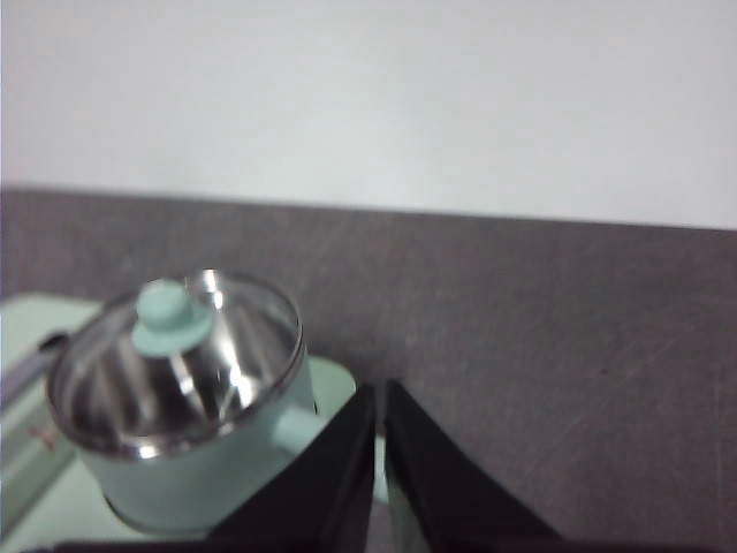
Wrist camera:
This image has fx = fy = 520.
**Test item: indicate whether the lid is located left or right of the gripper.**
left

**After going 80 millimetres forward, am I still short of the lid? Answer yes or no.**
yes

